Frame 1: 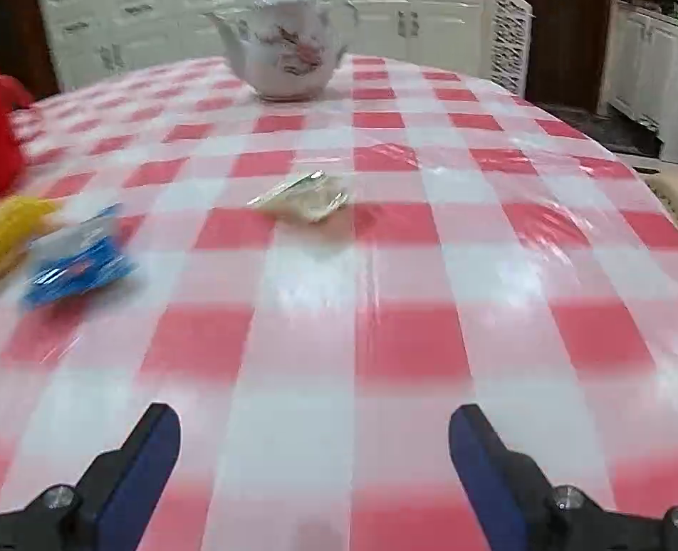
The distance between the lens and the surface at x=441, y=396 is 0.19 m.
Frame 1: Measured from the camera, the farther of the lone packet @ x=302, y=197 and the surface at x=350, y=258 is the lone packet @ x=302, y=197.
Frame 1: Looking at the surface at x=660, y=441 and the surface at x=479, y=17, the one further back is the surface at x=479, y=17.
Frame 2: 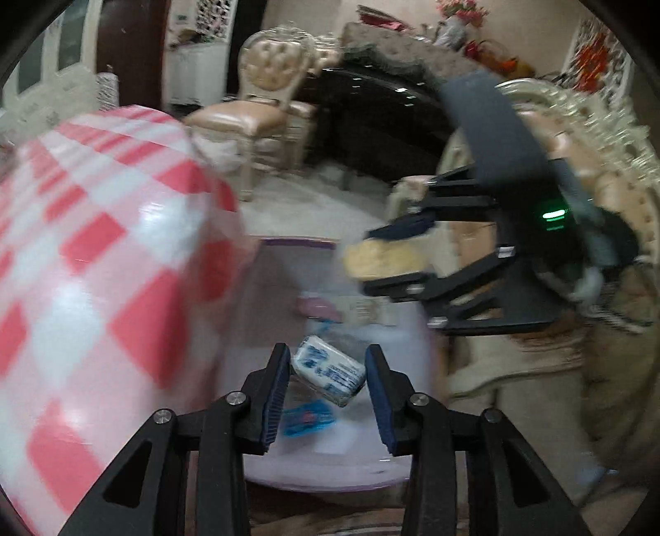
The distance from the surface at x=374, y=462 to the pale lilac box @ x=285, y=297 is 0.30 m.
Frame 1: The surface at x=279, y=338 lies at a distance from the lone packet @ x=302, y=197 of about 0.14 m.
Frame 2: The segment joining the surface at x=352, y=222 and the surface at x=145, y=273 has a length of 1.39 m.
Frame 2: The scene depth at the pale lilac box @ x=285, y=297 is 0.43 m.
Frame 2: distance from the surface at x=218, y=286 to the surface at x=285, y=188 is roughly 1.45 m
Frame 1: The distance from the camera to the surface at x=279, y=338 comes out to 0.23 m.
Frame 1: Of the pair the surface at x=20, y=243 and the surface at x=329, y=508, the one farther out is the surface at x=20, y=243.
